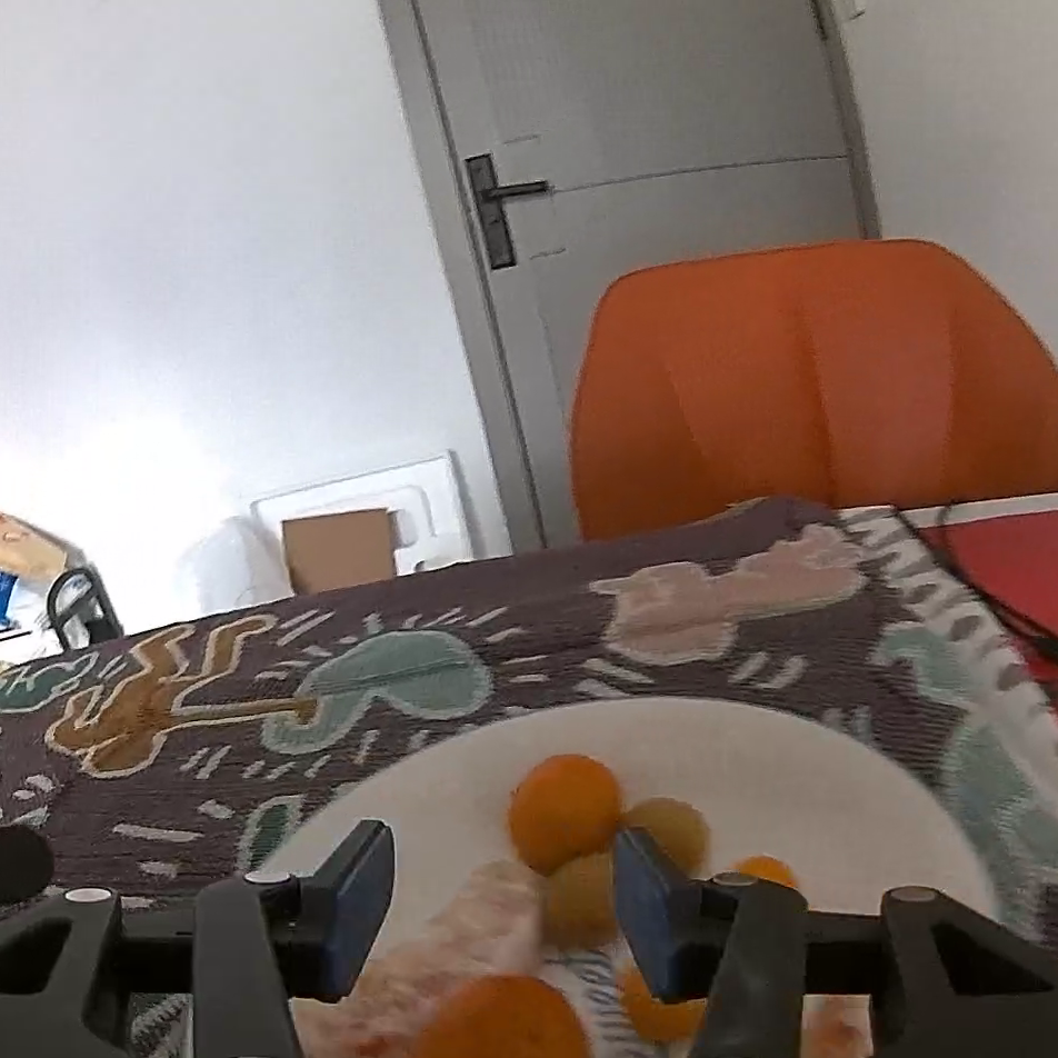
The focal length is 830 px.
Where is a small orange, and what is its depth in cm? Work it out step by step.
Location: (569, 799)
Edge pixels: (509, 832), (618, 786)
Size in the image = sqrt((618 - 509)^2 + (832 - 786)^2) = 118 px
Actual size: about 3.6 cm
Distance from the camera = focal length * actual size / size in the image = 830 * 3.6 / 118 = 25.3 cm
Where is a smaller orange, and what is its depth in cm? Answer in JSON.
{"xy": [661, 1029], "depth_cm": 18.9}
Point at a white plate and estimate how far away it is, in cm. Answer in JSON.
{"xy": [779, 784], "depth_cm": 23.8}
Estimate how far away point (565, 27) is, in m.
1.288
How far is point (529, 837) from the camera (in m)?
0.248
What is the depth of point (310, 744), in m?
0.376
